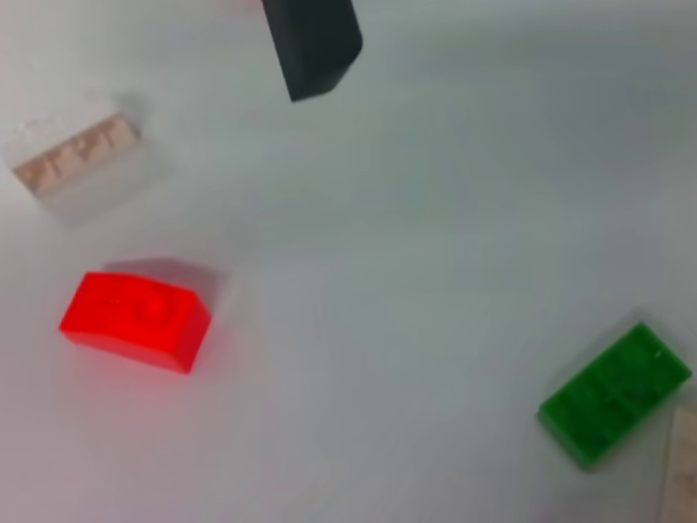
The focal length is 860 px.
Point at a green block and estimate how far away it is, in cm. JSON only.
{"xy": [614, 390], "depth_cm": 19.6}
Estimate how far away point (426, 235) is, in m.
0.22
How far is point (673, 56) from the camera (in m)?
0.24
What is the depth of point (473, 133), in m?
0.24
